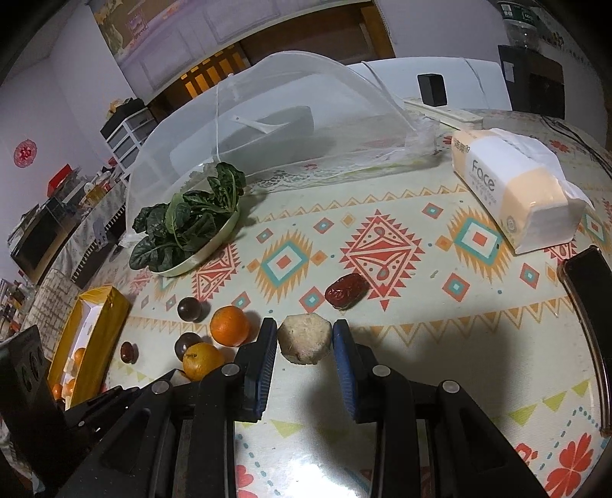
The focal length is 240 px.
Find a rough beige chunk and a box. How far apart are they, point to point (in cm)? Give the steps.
Rough beige chunk: at (305, 336), depth ~ 11.0 cm
Box: at (103, 310), depth ~ 23.7 cm
Offset across the image ~ 28.3 cm
Depth offset = 23.7 - 11.0 = 12.7 cm
Distance = sqrt(offset across the image**2 + depth offset**2) = sqrt(28.3**2 + 12.7**2) = 31.0 cm
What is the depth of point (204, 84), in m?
1.089
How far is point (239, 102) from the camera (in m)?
0.326
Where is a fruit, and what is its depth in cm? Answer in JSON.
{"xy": [230, 327], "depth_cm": 16.5}
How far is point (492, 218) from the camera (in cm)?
16.3
